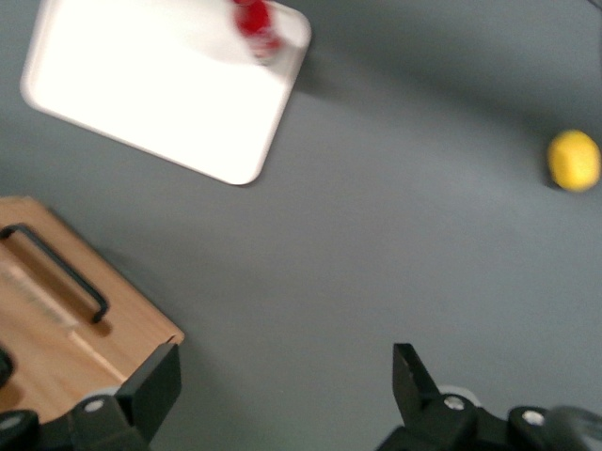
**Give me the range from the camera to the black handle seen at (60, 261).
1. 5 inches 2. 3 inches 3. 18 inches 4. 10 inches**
3. 18 inches

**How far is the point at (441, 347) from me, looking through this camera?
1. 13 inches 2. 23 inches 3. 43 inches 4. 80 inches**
2. 23 inches

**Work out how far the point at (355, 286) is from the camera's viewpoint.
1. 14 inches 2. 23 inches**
2. 23 inches

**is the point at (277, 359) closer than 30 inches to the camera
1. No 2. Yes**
2. Yes

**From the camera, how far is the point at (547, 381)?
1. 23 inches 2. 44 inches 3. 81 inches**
1. 23 inches

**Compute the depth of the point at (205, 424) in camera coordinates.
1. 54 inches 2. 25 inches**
2. 25 inches

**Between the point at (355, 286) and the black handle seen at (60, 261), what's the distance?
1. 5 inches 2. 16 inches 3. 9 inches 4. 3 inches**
2. 16 inches

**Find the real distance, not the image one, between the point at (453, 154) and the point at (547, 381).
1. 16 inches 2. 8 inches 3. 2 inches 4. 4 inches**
1. 16 inches

